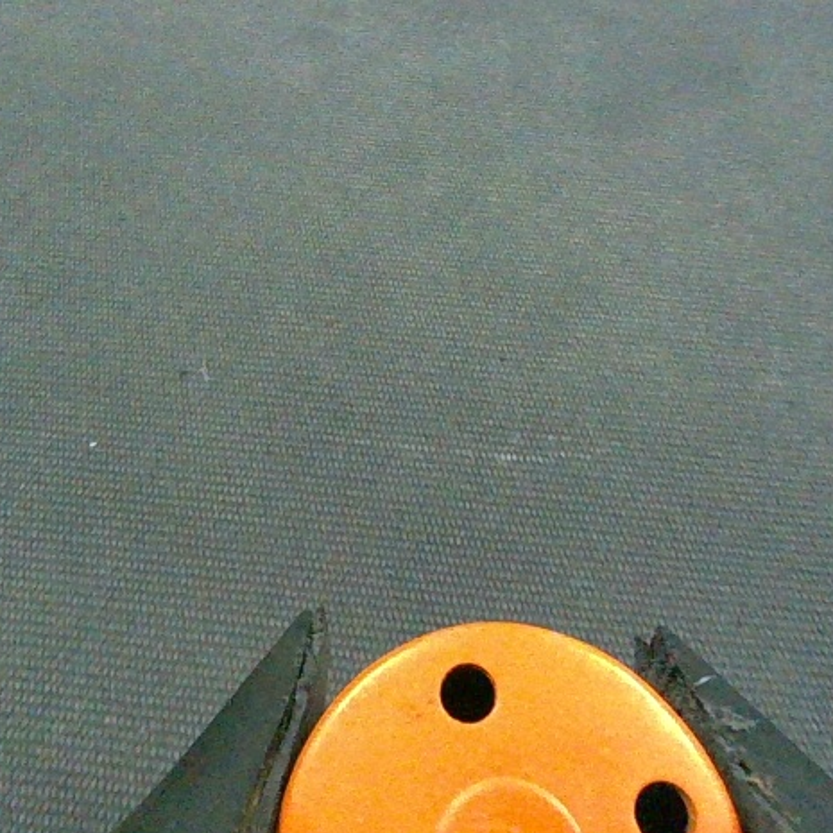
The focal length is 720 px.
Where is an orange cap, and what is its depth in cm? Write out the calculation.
Location: (500, 742)
Edges: (309, 740), (695, 740)
Apparent span = 695 - 309 = 386 px
Physical span ≈ 3.9 cm
Depth = focal length * physical span / apparent span = 720 * 3.9 / 386 = 7.3 cm
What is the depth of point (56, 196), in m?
0.216
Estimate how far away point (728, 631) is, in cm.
15.9
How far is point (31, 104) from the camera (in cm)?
23.7
